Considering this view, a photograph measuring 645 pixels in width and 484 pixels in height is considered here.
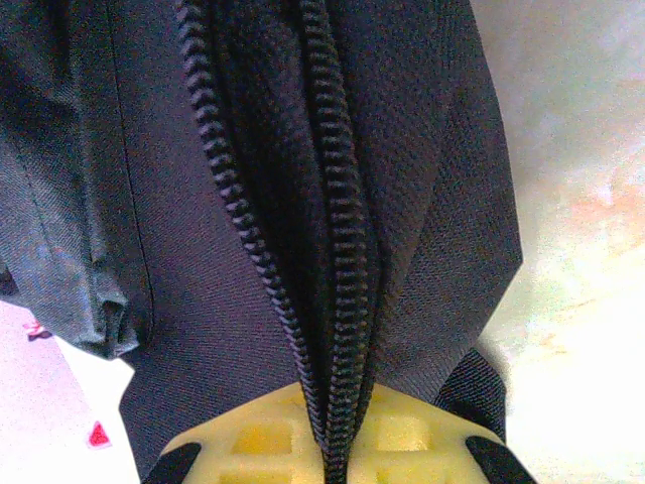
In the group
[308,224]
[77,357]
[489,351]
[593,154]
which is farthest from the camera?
[77,357]

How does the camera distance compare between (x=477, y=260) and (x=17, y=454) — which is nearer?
(x=477, y=260)

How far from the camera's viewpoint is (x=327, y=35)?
6.0 centimetres

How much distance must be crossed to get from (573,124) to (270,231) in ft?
0.30

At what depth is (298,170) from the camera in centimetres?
6.2

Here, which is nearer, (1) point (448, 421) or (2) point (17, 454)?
(1) point (448, 421)

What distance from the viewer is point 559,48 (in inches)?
4.06

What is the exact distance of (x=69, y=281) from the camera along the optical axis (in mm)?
223

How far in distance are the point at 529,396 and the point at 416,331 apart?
0.179ft

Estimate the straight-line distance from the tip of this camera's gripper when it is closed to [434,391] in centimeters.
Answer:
5.5

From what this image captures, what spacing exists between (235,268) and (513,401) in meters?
0.12

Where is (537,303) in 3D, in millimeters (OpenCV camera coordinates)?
(69, 20, 127)

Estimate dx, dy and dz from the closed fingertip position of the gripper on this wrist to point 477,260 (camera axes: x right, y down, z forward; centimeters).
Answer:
(4.4, -3.1, 2.5)

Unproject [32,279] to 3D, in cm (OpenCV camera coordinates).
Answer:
(-16.9, 2.1, 22.4)

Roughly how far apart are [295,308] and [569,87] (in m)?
0.10

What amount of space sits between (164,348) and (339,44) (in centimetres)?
21.0

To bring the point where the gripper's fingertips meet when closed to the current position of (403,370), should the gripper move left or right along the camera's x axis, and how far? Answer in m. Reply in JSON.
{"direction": "right", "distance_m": 0.024}

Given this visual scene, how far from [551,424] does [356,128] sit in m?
0.13

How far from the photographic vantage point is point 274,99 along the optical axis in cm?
6.0

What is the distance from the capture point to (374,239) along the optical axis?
0.221ft

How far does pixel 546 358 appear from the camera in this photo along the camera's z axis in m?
0.13

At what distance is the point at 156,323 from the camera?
0.23 meters

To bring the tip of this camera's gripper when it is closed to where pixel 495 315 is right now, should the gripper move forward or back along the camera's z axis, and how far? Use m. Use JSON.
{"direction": "forward", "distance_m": 0.044}

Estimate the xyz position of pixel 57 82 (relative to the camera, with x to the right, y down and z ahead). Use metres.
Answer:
(-0.133, -0.080, 0.193)

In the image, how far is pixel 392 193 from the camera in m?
0.07

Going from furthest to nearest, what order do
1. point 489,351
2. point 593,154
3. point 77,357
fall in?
point 77,357, point 489,351, point 593,154
